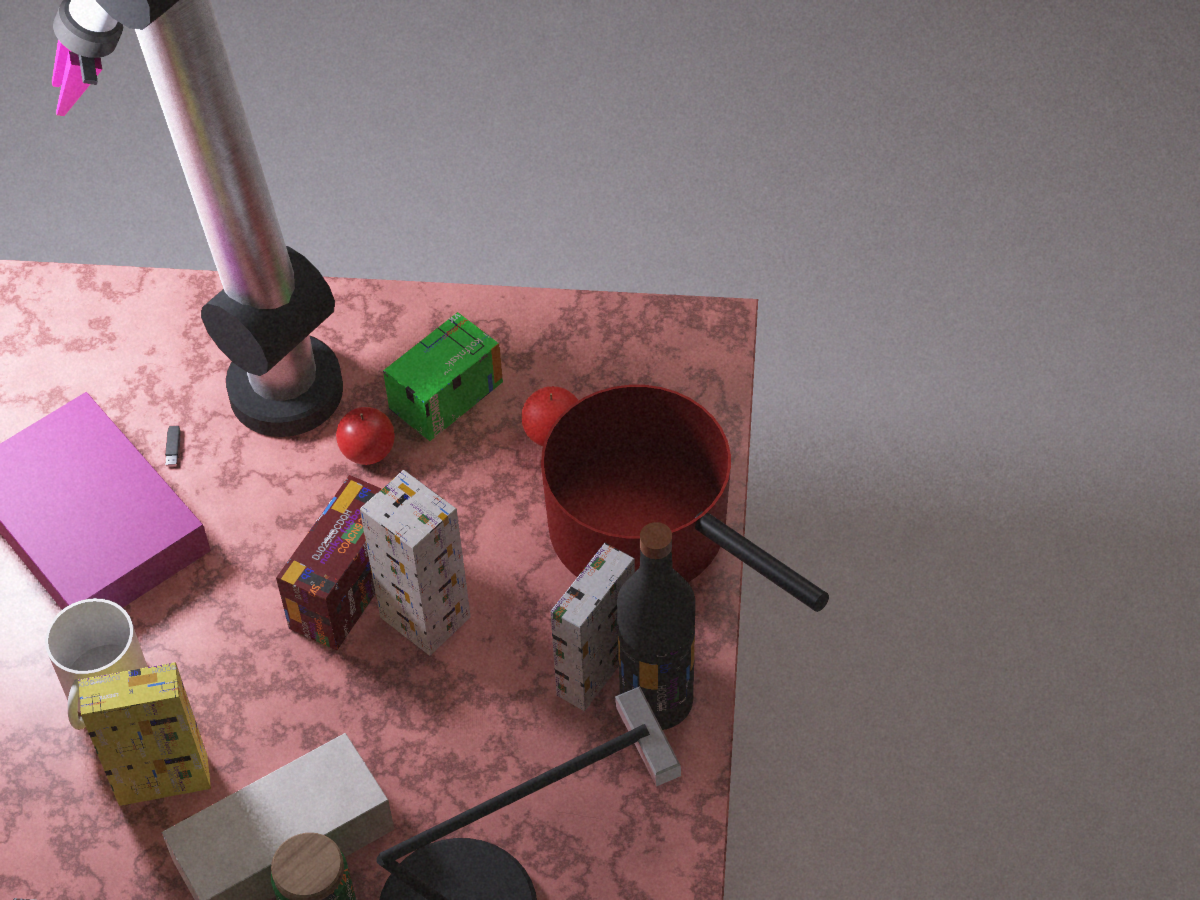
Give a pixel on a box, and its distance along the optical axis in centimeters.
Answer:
(274, 814), 219.1 centimeters

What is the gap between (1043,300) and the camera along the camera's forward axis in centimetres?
352.1

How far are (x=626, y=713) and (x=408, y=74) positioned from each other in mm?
2013

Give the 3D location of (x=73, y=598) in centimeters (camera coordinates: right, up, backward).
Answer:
(-55.1, -15.5, -235.9)

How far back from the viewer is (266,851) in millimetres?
2168

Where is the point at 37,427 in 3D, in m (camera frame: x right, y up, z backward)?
(-0.622, 0.025, -2.492)

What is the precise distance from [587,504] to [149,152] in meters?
1.576

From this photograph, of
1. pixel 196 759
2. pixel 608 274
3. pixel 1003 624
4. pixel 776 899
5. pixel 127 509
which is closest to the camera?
pixel 196 759

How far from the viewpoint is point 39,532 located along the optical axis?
2409mm

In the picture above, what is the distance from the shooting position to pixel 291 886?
2.082 metres

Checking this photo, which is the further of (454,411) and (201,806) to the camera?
(454,411)

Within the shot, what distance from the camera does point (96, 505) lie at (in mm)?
2428

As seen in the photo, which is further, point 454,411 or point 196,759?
point 454,411

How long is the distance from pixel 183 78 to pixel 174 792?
2.331 ft

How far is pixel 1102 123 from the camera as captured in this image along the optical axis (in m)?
3.742

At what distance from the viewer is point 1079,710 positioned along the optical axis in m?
3.092

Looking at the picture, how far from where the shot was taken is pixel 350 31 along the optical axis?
3.911 m

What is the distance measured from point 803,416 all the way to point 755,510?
0.618 feet
